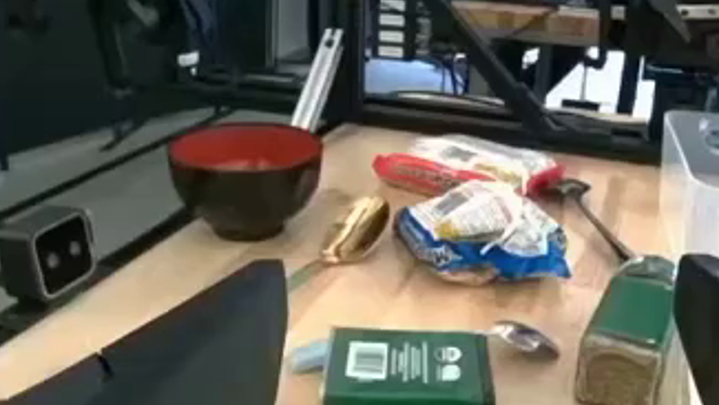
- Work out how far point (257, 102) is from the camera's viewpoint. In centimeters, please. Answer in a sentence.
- In this image, the depth of point (257, 102) is roughly 88.0 cm.
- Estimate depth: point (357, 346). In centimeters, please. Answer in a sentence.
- Point (357, 346) sits 37.1 cm from the camera.
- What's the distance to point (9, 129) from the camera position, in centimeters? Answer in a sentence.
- Point (9, 129) sits 295.9 cm from the camera.
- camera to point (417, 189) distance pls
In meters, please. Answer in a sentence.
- Point (417, 189) sits 0.631 m from the camera.
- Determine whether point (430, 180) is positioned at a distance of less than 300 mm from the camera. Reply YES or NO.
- NO
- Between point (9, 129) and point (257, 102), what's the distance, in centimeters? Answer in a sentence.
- A string stretched from point (9, 129) to point (257, 102) would measure 242.8 cm.
